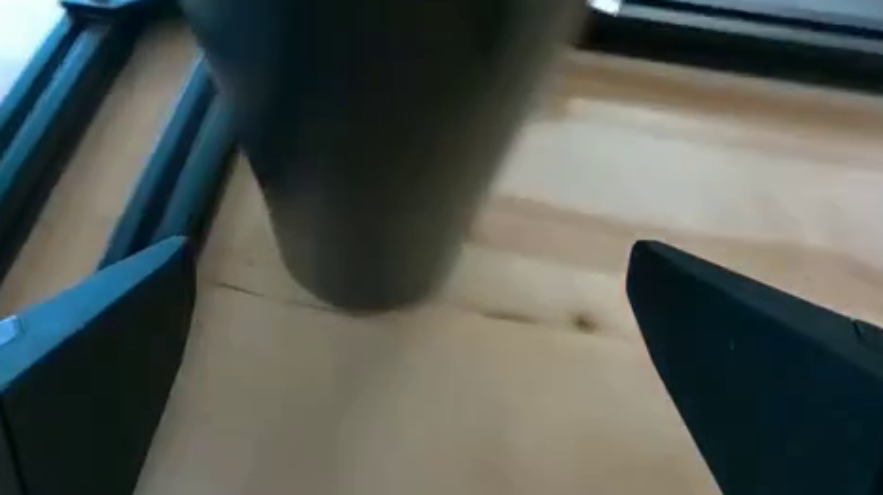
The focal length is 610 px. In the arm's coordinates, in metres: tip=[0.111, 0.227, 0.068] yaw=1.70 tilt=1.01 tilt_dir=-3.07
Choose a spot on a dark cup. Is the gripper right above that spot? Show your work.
Dark cup: pixel (382, 46)
Where the gripper would land: (381, 398)
Offset right in the image ~ -0.013 m
Offset up in the image ~ 0.011 m
Image right, in the arm's axes = (cos(yaw), sin(yaw)) = (cos(1.70), sin(1.70)) = (-0.129, 0.992)
Image up, in the arm's axes = (-sin(yaw), cos(yaw)) = (-0.992, -0.129)
Move = offset right * image right + offset up * image up = -0.013 * (-0.129, 0.992) + 0.011 * (-0.992, -0.129) = (-0.009, -0.014) m
New position = tip + move = (0.111, 0.227) + (-0.009, -0.014) = (0.102, 0.213) m
Distance to move = sqrt((-0.009)**2 + (-0.014)**2) = 0.017 m
Lined up (within 0.02 m)? 0.017 < 0.02, so yes
